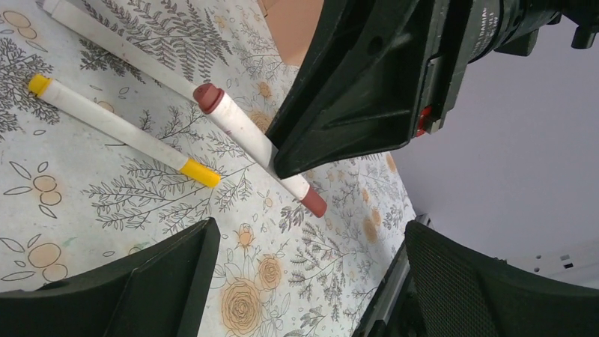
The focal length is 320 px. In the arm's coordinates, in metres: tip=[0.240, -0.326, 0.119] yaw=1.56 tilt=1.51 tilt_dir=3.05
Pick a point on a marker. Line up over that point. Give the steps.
Marker: at (46, 87)
Where the gripper would land: (170, 270)
Error right in the picture ≈ -0.102 m
Error up in the picture ≈ 0.068 m
Picture right, in the arm's axes = (cos(yaw), sin(yaw)) = (cos(1.56), sin(1.56)) = (0.011, 1.000)
Picture up, in the arm's axes = (-sin(yaw), cos(yaw)) = (-1.000, 0.011)
Move = error right * picture right + error up * picture up = -0.102 * (0.011, 1.000) + 0.068 * (-1.000, 0.011) = (-0.069, -0.101) m
Goal = tip + move = (0.240, -0.326) + (-0.069, -0.101) = (0.171, -0.427) m
Distance to move = sqrt((-0.069)^2 + (-0.101)^2) = 0.122 m
Already lined up (within 0.02 m)? 0.122 >= 0.02, so no
